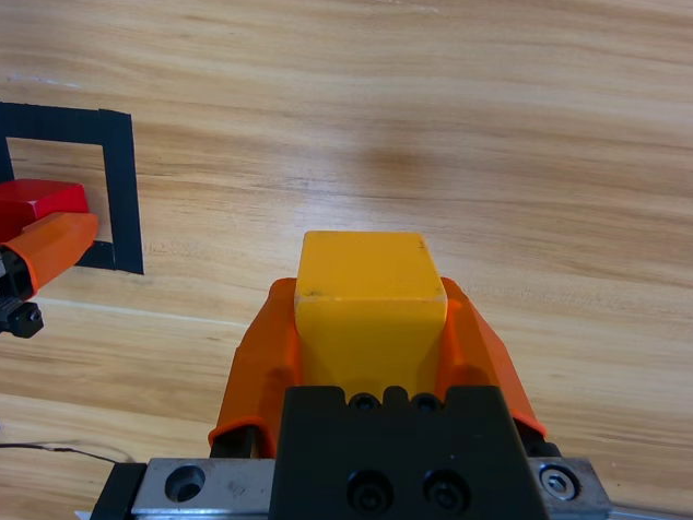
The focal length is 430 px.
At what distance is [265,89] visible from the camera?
0.238 meters

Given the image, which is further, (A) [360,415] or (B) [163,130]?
(B) [163,130]

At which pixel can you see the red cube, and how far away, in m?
[35, 204], 0.224 m

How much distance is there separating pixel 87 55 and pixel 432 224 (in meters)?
0.218

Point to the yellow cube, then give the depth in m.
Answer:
(368, 305), 0.112 m

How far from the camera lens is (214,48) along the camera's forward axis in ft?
0.765

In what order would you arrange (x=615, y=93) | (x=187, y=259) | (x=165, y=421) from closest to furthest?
(x=615, y=93) < (x=187, y=259) < (x=165, y=421)

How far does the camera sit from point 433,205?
252 mm

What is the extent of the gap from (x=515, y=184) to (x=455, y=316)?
15.4cm

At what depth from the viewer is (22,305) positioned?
197 millimetres

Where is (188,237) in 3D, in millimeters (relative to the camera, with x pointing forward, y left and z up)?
(273, 101, 14)

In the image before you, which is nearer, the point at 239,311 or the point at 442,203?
the point at 442,203

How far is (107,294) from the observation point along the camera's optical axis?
0.294 metres

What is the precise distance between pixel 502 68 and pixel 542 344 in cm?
17.0

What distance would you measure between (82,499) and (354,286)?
400mm

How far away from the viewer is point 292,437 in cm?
7.2

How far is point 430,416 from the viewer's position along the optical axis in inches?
2.98

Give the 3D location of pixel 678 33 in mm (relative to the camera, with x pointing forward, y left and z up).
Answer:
(211, -163, 111)

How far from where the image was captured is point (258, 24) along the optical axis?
227mm
